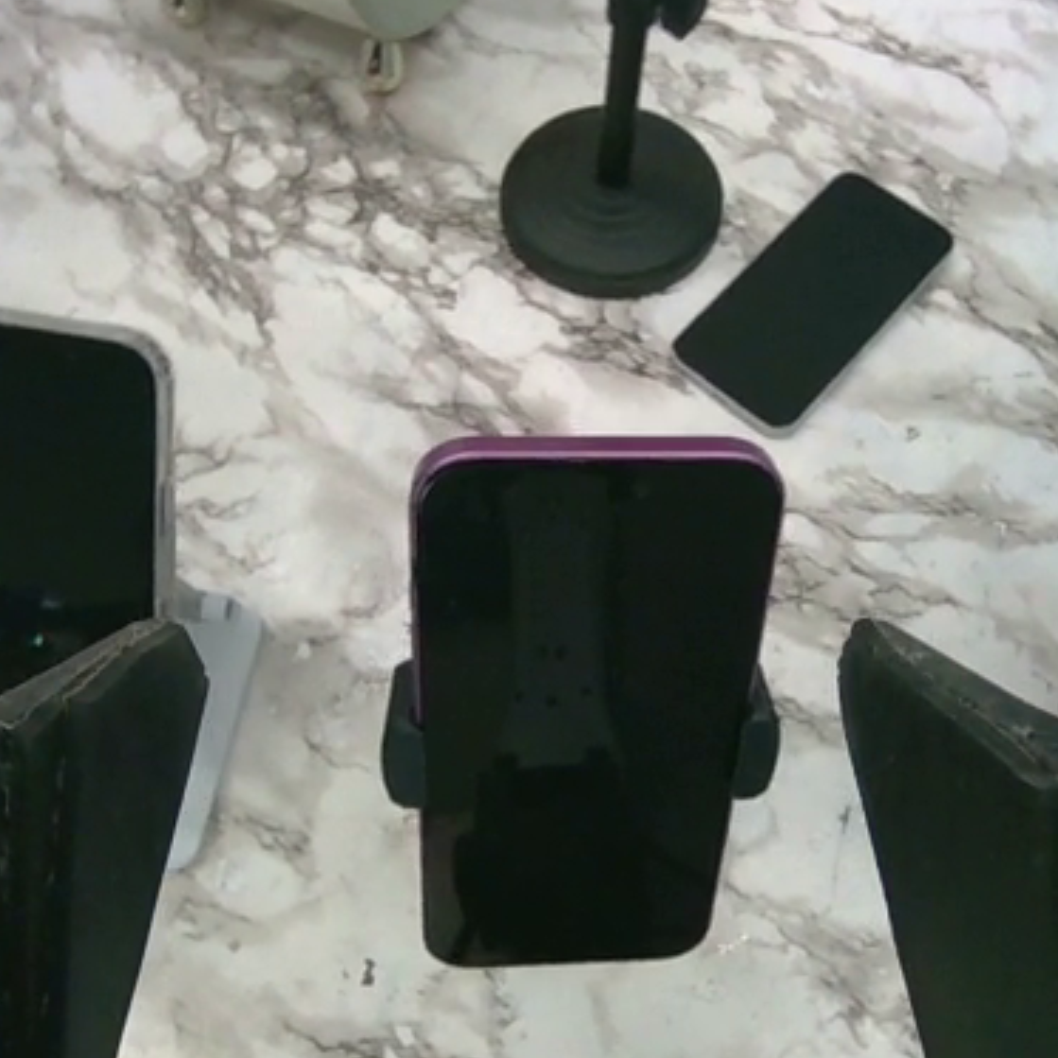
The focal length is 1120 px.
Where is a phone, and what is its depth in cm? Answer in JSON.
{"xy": [597, 696], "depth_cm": 22.9}
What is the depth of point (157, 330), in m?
0.54
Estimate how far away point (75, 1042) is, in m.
0.11
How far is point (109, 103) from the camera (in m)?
0.60
